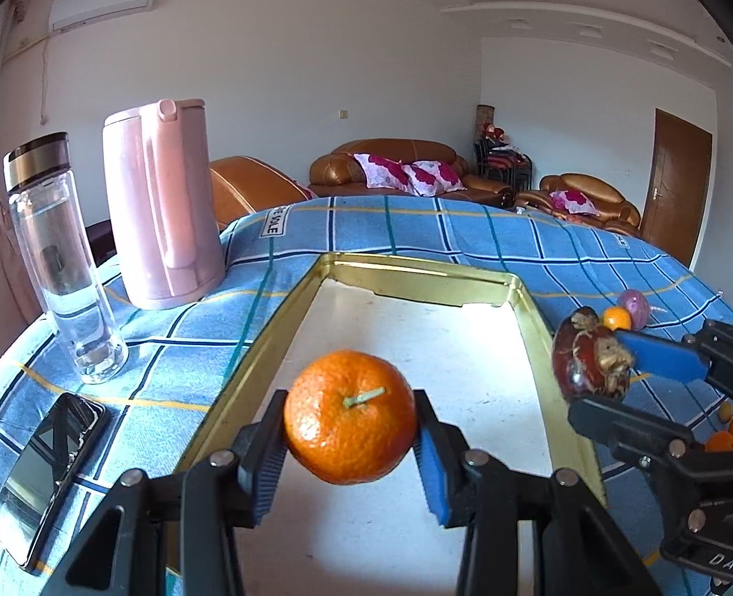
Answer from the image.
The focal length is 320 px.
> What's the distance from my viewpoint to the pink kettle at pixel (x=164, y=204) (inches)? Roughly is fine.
Around 9 inches.
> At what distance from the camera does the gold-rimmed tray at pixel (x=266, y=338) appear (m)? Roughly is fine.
About 0.20 meters from the camera.
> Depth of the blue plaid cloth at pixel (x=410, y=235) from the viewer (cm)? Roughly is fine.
It's roughly 41 centimeters from the lens.
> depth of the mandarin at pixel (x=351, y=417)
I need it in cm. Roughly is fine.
The camera is 8 centimeters from the mandarin at pixel (x=351, y=417).
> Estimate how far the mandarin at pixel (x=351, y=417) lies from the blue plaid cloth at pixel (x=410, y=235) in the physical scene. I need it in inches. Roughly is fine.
~14 inches
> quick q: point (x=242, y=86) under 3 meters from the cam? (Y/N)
Y.
